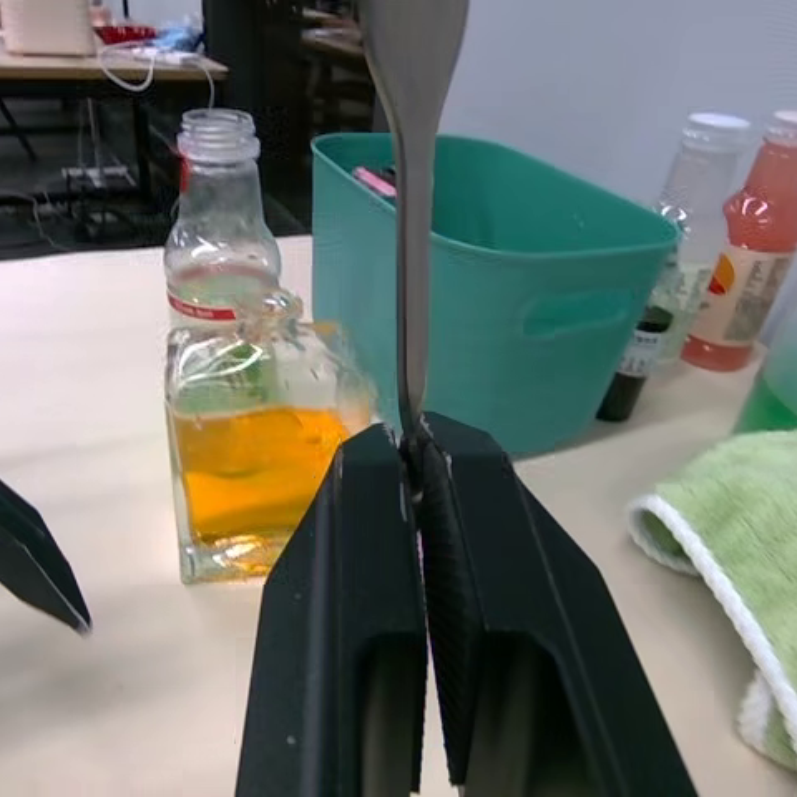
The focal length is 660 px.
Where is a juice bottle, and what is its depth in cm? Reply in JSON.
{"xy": [764, 211], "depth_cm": 47.5}
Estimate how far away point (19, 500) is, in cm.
21.0
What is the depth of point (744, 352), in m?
0.54
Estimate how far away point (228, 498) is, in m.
0.29
